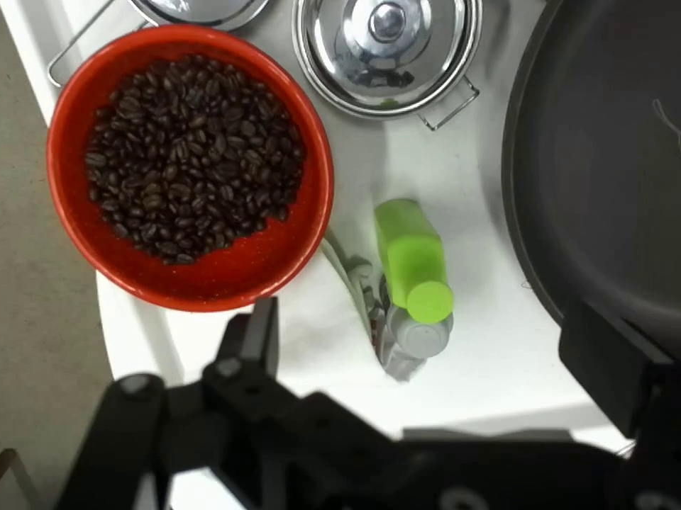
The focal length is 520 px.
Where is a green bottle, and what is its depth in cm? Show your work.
Position in the image: (412, 253)
Endpoints: (383, 268), (443, 254)
Size in the image = √((443 − 383)² + (268 − 254)²) = 62 px
Physical size ≈ 3.1 cm
Distance from the camera = focal length × physical size ÷ size in the image = 520 × 3.1 ÷ 62 = 26.0 cm
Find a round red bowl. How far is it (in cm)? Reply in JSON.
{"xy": [235, 275], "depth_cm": 33.8}
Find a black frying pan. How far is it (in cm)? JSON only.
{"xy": [639, 153], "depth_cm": 32.1}
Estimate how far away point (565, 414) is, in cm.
39.6
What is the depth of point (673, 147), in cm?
31.9
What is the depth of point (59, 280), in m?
1.235
